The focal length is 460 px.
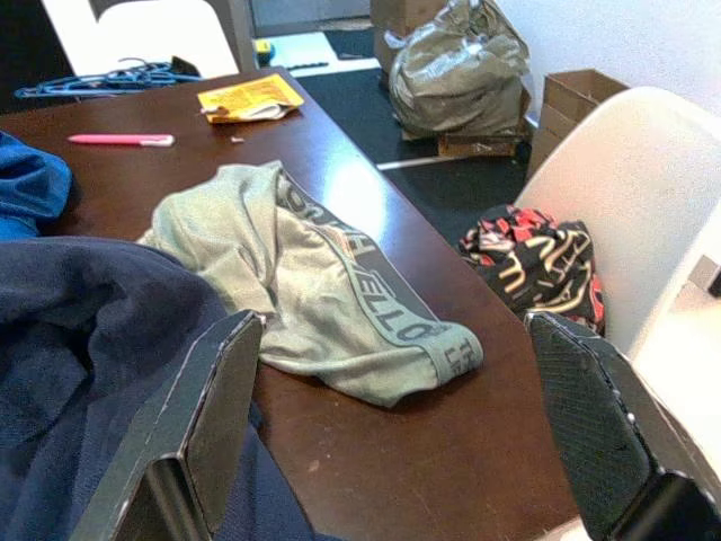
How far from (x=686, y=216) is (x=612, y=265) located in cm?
11.4

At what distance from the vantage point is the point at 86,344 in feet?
0.807

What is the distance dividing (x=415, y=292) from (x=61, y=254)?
0.210 metres

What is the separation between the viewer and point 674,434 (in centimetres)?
6.9

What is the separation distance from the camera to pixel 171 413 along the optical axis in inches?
2.86

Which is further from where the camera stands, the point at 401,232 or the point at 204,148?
the point at 204,148

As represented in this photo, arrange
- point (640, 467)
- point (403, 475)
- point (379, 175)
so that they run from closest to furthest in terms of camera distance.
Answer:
point (640, 467), point (403, 475), point (379, 175)

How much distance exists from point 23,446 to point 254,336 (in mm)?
193

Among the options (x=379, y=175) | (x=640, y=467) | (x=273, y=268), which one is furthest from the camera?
(x=379, y=175)

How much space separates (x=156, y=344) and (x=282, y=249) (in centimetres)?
11.0

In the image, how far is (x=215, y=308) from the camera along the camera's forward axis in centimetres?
26.3

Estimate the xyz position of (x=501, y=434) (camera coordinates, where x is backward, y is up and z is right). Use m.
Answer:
(-0.238, -0.085, 0.071)

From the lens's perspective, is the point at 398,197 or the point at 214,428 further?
the point at 398,197

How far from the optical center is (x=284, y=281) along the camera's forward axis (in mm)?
309

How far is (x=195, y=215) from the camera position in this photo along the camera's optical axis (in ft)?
1.064

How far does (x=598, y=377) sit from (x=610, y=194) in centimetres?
51.2

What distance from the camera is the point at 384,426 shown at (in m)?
0.245

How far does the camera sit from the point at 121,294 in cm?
23.9

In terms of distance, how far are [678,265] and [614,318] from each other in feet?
0.344

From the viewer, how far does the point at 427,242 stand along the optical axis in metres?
0.366

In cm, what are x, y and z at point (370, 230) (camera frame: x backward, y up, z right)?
(-38.3, 3.2, 0.5)

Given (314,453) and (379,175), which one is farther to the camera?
(379,175)

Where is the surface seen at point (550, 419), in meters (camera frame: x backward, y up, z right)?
(-0.100, -0.033, 0.041)
